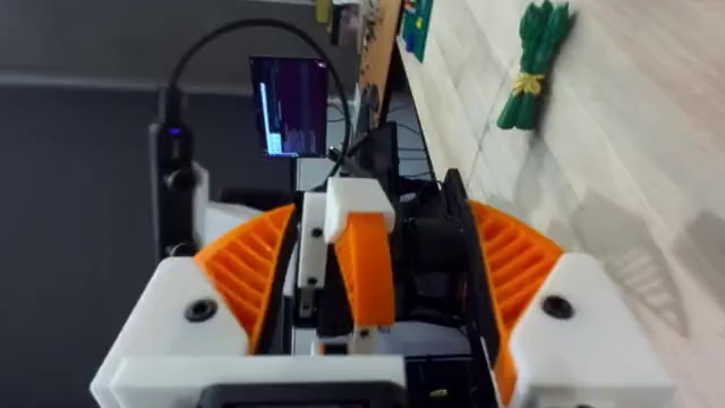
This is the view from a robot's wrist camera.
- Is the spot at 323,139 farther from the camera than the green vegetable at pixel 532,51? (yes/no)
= yes
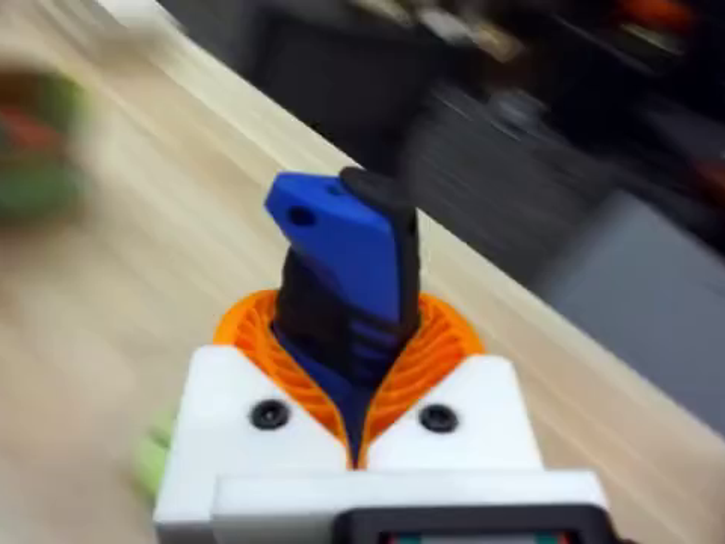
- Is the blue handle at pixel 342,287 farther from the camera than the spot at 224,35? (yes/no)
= no
